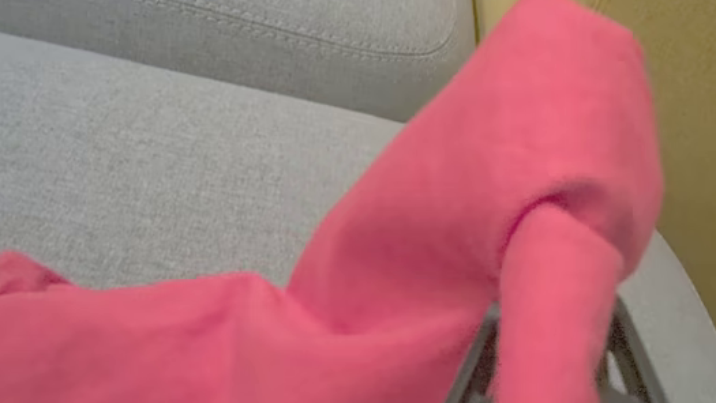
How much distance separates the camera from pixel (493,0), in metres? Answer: 0.531
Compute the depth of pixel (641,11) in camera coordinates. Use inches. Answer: 14.9
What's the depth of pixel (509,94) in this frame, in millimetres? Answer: 102
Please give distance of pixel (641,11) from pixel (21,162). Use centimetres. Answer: 31.3
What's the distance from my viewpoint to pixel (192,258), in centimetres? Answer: 24.7
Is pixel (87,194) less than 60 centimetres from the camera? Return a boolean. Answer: true
